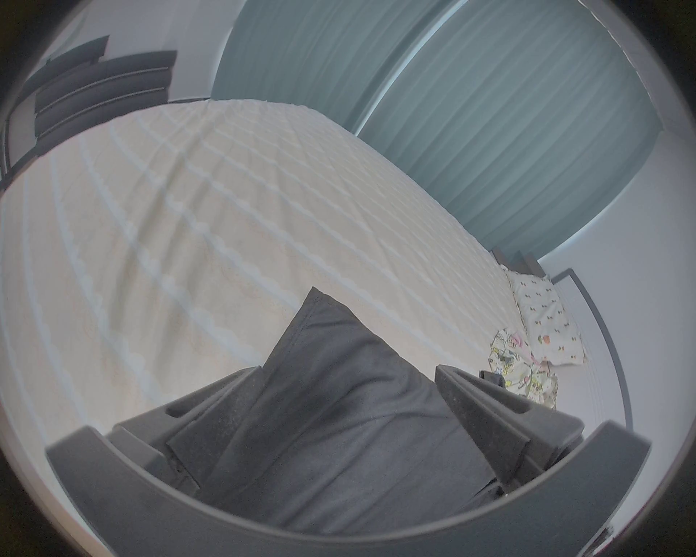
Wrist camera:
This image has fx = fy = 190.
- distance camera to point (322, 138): 59cm
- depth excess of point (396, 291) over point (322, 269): 6cm
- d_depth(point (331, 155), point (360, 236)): 17cm
